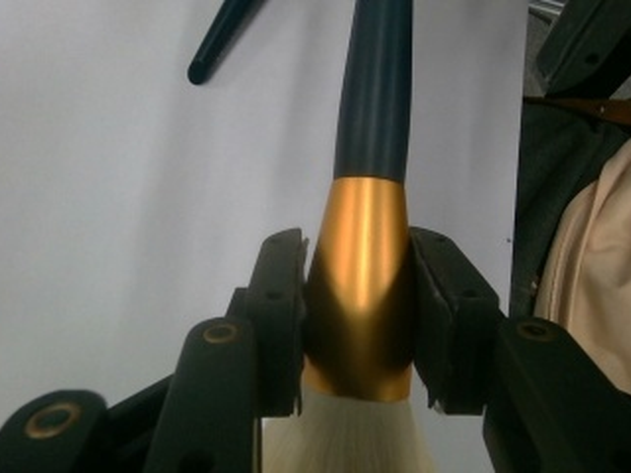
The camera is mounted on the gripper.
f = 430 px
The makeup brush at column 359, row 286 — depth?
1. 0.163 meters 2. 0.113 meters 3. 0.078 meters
3

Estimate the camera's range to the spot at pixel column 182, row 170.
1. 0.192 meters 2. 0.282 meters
1

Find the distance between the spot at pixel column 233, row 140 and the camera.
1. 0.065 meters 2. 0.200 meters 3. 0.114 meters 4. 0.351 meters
2

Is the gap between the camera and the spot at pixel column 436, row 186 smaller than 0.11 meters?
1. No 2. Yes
1

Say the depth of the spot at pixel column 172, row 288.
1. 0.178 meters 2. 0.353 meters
1

